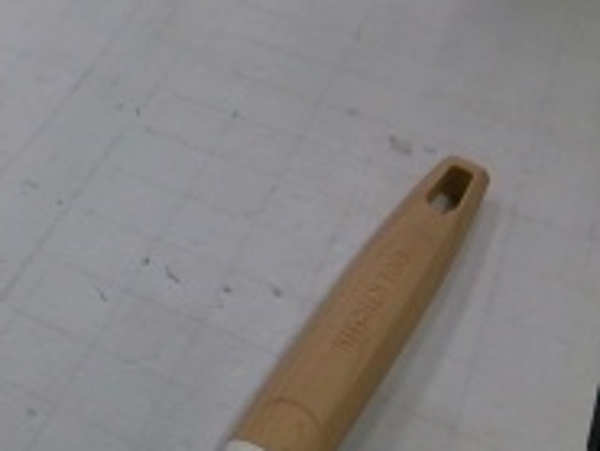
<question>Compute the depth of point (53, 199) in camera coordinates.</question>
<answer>Point (53, 199) sits about 21.1cm away.</answer>
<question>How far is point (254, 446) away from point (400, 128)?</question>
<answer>Around 13.8cm.</answer>
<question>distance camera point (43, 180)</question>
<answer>Roughly 21.6cm from the viewpoint.</answer>
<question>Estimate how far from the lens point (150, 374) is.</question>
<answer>I'd estimate 18.0cm.</answer>
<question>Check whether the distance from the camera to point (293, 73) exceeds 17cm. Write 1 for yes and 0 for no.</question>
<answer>1</answer>
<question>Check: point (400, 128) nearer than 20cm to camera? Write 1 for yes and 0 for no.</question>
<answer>0</answer>
